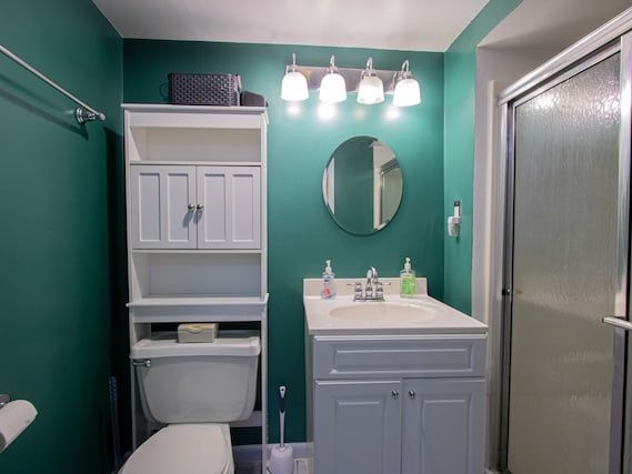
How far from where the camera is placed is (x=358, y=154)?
1.67m

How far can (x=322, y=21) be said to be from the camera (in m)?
1.43

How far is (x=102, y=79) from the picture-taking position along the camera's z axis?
1.34m

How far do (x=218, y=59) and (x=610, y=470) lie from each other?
2.24 metres

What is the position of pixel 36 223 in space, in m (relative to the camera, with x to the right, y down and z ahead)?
(-0.91, -0.04, 0.95)

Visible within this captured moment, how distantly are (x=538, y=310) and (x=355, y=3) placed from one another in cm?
150

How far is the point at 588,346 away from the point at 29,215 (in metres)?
1.89

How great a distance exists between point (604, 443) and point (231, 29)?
2174 millimetres

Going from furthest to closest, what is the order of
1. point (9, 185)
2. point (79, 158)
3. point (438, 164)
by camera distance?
1. point (438, 164)
2. point (79, 158)
3. point (9, 185)

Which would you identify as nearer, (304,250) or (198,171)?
(198,171)

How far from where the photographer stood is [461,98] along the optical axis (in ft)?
5.14

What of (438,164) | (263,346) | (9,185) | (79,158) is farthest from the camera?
(438,164)

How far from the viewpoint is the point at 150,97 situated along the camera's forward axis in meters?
1.55

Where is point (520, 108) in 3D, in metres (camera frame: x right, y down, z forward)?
(0.89, -0.57, 1.39)

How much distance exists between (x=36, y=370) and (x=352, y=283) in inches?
52.3

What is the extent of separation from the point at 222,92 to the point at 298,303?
3.65 ft

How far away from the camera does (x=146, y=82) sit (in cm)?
154

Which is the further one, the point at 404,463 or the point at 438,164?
the point at 438,164

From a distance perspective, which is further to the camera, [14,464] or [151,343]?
[151,343]

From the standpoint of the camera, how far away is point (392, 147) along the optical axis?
1.70 meters

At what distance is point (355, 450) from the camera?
1163mm

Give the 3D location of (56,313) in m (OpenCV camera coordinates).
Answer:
(-0.92, 0.27, 1.04)

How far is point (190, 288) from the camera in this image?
156 centimetres
